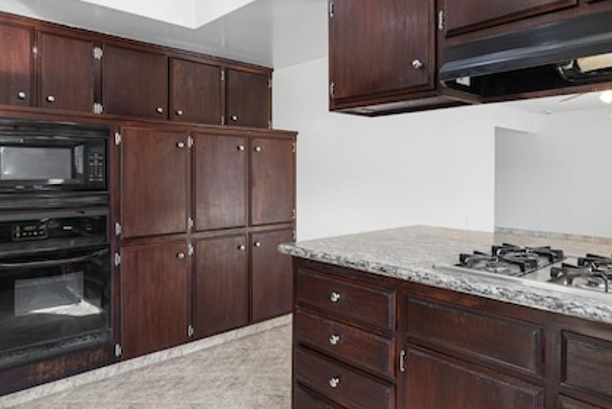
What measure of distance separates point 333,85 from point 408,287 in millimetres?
1180

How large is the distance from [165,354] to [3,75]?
2.12 m

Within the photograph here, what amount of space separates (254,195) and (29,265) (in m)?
1.62

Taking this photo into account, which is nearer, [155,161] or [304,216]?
[155,161]

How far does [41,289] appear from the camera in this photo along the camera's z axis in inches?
113

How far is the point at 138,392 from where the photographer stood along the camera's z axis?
117 inches

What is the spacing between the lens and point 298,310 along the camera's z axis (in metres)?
2.21

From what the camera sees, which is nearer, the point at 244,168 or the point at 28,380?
the point at 28,380

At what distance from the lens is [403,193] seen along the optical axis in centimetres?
406

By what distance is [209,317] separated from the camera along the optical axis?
360cm

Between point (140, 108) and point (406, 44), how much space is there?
2.30 meters

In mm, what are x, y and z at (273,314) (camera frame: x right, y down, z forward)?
(-265, 929, 4010)

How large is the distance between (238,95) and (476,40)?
2723 millimetres

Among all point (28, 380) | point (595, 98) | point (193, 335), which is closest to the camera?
point (28, 380)

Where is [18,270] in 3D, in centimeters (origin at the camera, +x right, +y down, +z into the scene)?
(-163, 37, 276)

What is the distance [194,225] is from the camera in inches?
137

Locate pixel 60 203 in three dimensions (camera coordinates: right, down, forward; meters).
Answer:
(-1.46, -0.01, 2.86)

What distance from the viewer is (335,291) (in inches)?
79.1

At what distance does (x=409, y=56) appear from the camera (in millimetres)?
2039

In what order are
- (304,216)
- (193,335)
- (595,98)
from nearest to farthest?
(193,335), (304,216), (595,98)

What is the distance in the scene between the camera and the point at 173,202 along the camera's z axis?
11.0 ft

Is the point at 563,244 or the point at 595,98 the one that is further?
the point at 595,98

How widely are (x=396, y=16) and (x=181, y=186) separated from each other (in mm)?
2010
